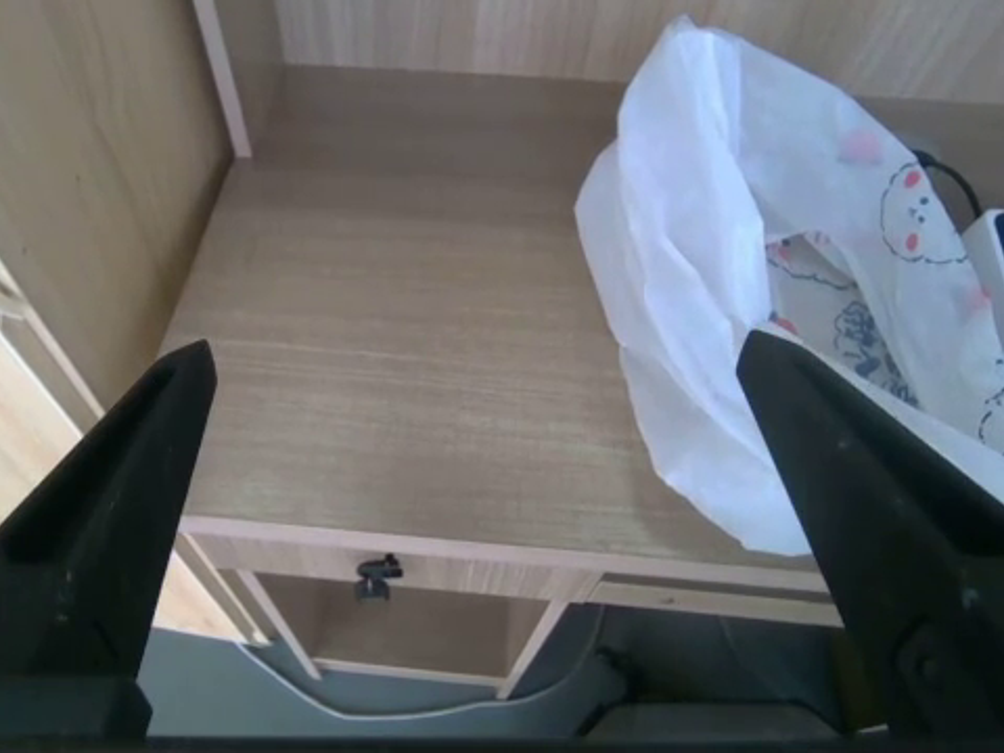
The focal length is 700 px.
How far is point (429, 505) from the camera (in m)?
0.416
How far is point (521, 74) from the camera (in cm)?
65.6
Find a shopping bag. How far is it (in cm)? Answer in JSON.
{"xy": [724, 314], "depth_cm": 38.3}
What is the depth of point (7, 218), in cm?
36.5
